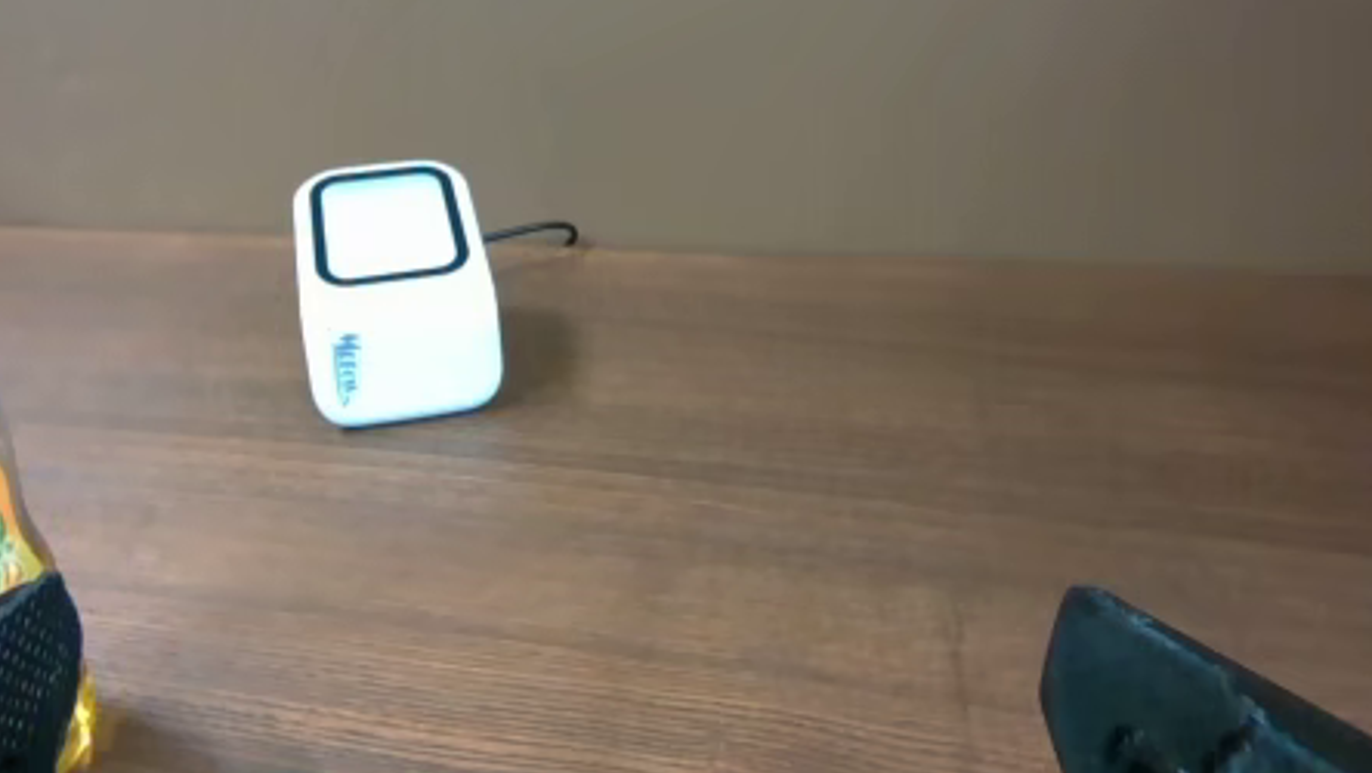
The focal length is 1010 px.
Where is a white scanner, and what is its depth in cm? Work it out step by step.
Location: (397, 289)
Edges: (302, 302), (492, 281)
Apparent span = sqrt((492 - 302)^2 + (302 - 281)^2) = 191 px
Actual span: about 8.9 cm
Depth = focal length * actual span / apparent span = 1010 * 8.9 / 191 = 47.1 cm
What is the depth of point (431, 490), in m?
0.433
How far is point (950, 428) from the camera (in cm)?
46.1
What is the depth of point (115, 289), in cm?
62.6
